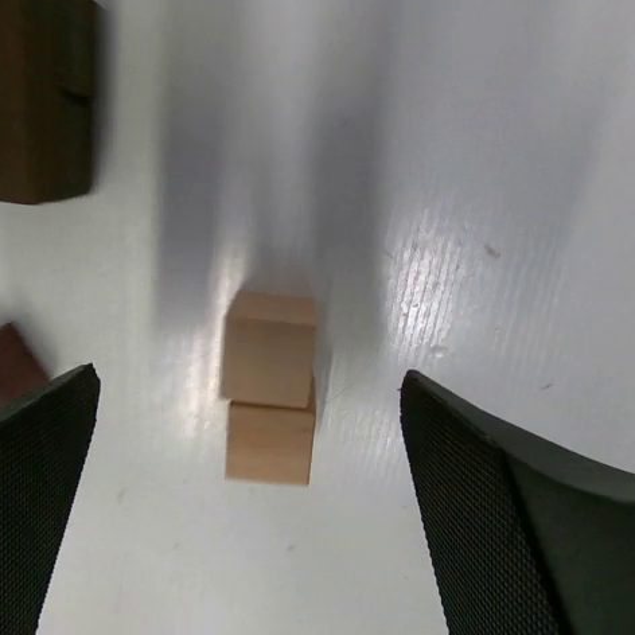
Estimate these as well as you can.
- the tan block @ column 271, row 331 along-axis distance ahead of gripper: 0.8in
